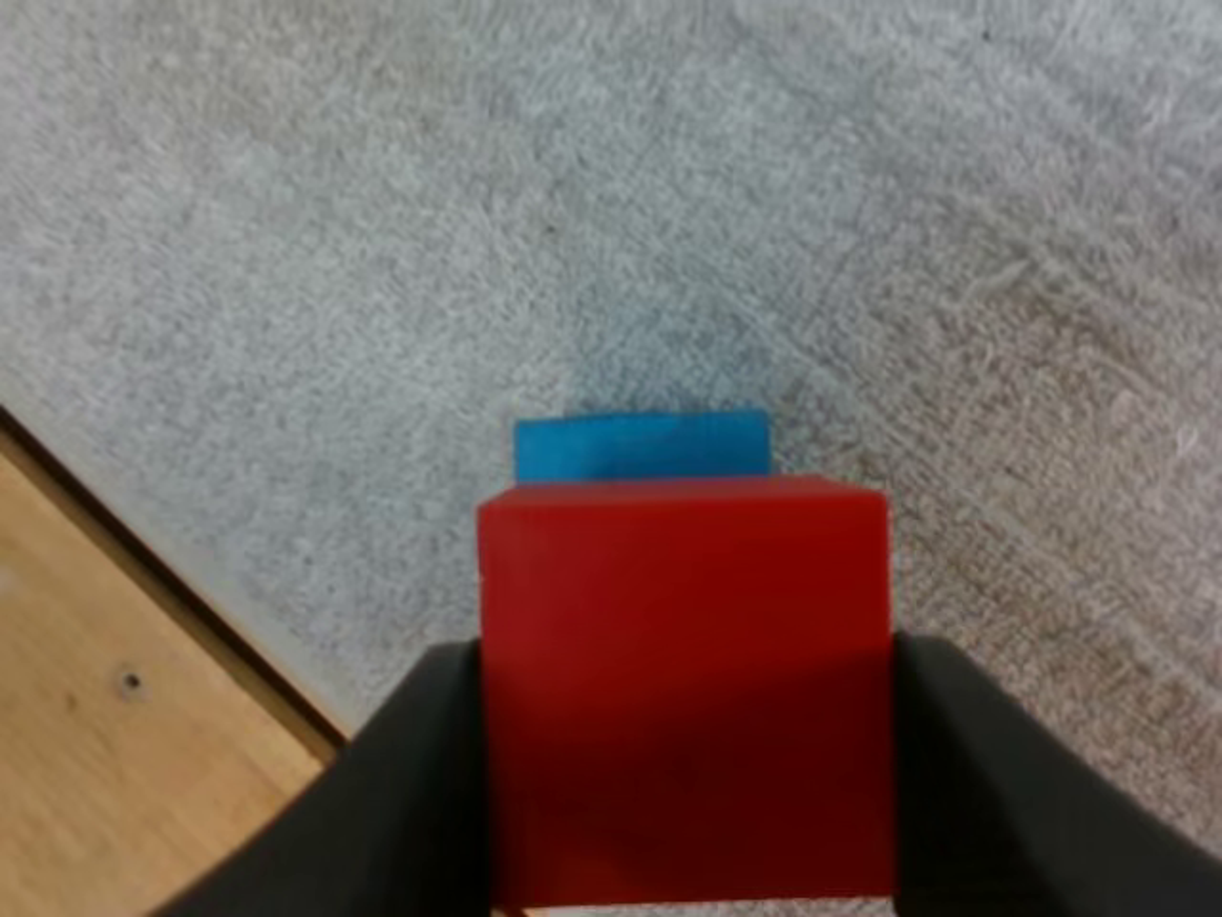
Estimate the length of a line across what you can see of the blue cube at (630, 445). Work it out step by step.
Real span ~ 4.1 cm
Edge pixels: (513, 450), (773, 441)
Span in the image = sqrt((773 - 513)**2 + (450 - 441)**2) = 260 px
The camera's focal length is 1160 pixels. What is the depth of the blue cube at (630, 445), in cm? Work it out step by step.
Distance from the camera = focal length * real span / span in the image = 1160 * 4.1 / 260 = 18.3 cm
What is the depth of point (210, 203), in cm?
23.2
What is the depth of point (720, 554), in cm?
11.6
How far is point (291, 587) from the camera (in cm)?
23.3
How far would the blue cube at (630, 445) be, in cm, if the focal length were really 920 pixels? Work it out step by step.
Distance from the camera = focal length * real span / span in the image = 920 * 4.1 / 260 = 14.5 cm
